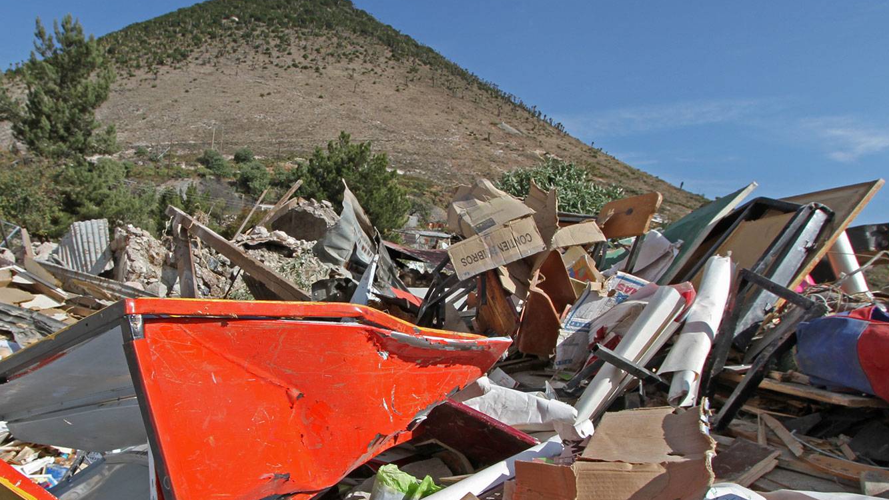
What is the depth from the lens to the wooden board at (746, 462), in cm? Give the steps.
Edge pixels: (712, 461), (778, 461)
Physical size across the view ≈ 33.3 cm
Size in the image = 778 − 712 = 66 px
Focal length ≈ 610 px
Distance = focal length × physical size ÷ size in the image = 610 × 33.3 ÷ 66 = 307.8 cm
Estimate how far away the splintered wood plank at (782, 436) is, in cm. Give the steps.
Edge pixels: (760, 411), (803, 455)
Physical size across the view ≈ 34.6 cm
Size in the image = √((803 − 760)² + (455 − 411)²) = 62 px
Distance = focal length × physical size ÷ size in the image = 610 × 34.6 ÷ 62 = 340.4 cm
